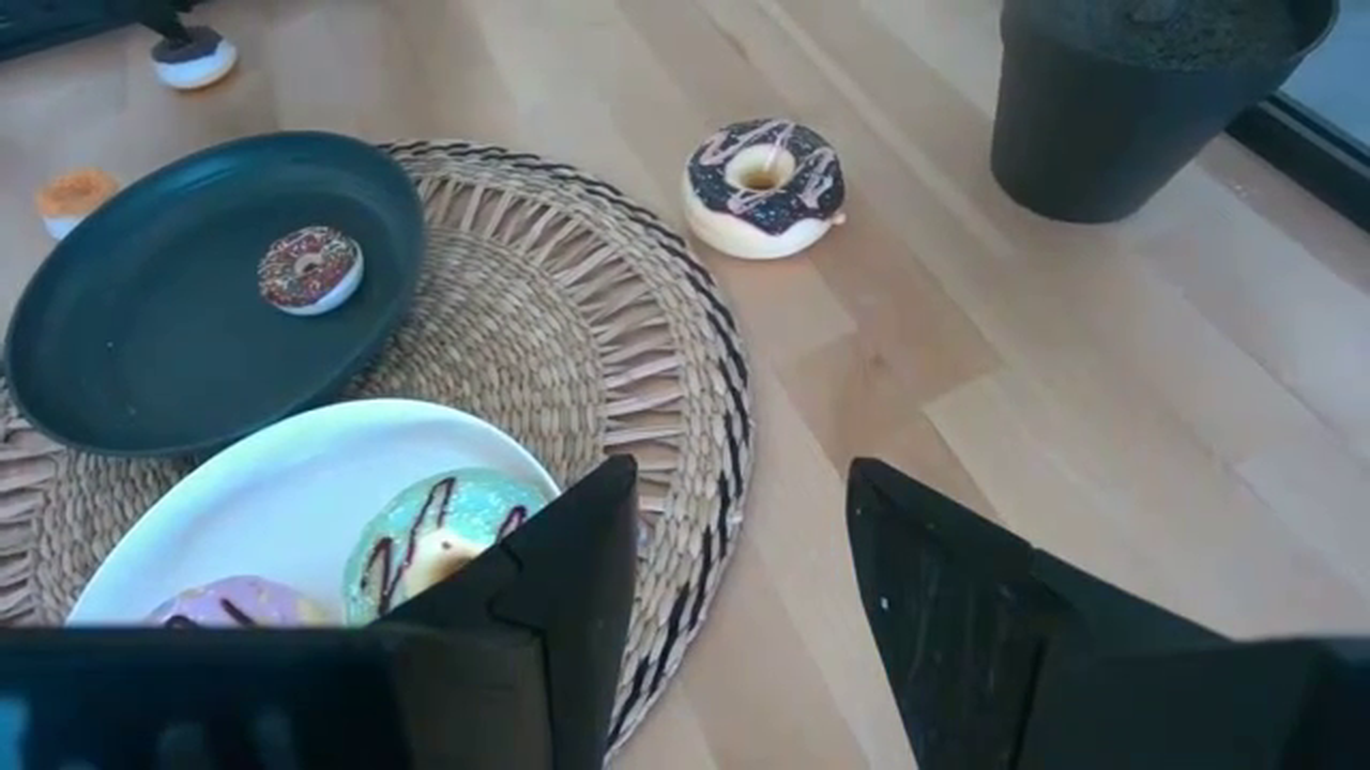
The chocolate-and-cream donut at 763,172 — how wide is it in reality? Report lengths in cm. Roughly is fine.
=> 8 centimeters wide.
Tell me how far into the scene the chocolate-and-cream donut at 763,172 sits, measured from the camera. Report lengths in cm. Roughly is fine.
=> I'd estimate 35 centimeters.
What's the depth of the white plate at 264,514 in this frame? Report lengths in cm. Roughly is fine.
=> 28 centimeters, roughly.
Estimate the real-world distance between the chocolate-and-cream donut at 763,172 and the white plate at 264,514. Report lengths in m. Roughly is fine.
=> It's about 0.27 meters.
